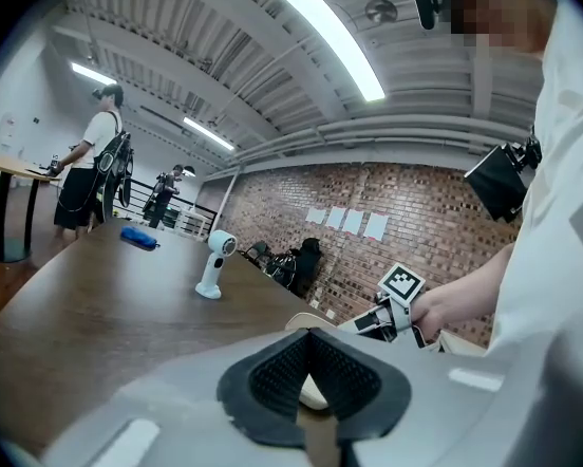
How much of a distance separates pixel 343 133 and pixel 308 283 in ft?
6.737

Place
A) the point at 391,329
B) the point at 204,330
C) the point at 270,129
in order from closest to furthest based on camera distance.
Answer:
1. the point at 391,329
2. the point at 204,330
3. the point at 270,129

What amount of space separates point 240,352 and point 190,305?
33.5 centimetres

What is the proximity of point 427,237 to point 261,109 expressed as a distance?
3.318 meters

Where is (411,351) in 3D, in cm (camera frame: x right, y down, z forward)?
(5.8, 5.7, 5.4)

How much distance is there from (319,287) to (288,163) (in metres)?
2.541

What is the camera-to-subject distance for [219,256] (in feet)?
1.323

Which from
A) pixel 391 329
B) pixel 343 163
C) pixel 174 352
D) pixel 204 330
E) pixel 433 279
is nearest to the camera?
pixel 174 352

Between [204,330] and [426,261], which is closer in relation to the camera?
[204,330]

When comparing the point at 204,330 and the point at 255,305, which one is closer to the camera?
the point at 204,330

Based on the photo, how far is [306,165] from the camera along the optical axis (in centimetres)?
277.8

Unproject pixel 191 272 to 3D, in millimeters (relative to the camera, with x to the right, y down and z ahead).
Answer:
(-337, 124, 483)

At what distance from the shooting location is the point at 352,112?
1.883 meters

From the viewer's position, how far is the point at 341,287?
5.421 ft

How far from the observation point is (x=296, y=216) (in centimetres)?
251.8

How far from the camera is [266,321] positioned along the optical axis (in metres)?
0.384

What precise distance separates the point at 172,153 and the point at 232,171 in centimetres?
218.9

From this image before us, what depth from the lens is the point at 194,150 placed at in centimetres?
443.8

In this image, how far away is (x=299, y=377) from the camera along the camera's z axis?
7.8 centimetres

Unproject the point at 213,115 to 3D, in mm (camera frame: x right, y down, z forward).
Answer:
(-1796, -2717, 3084)

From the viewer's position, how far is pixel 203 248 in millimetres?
815

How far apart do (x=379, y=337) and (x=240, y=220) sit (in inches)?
150.45
